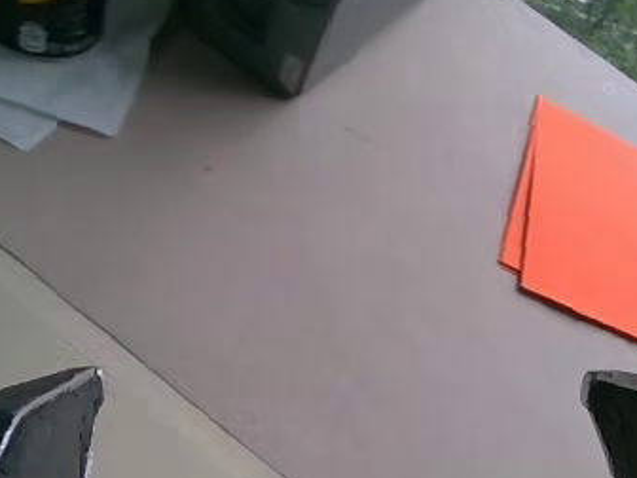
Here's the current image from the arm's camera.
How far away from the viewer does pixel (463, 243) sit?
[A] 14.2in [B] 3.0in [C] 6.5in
[A] 14.2in
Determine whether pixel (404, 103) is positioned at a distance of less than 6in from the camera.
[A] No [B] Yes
[A] No
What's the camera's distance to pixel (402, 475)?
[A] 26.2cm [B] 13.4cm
[A] 26.2cm
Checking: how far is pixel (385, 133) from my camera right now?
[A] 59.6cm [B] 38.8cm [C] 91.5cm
[B] 38.8cm
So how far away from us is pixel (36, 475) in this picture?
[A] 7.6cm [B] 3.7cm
[A] 7.6cm
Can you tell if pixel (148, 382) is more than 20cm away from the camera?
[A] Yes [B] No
[A] Yes
